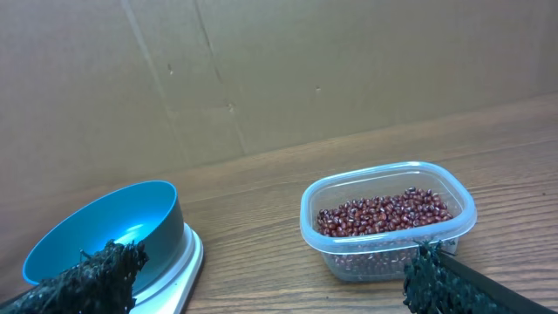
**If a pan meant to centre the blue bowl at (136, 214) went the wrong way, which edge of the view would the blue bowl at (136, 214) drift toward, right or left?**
left

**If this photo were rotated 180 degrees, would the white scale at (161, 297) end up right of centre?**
yes

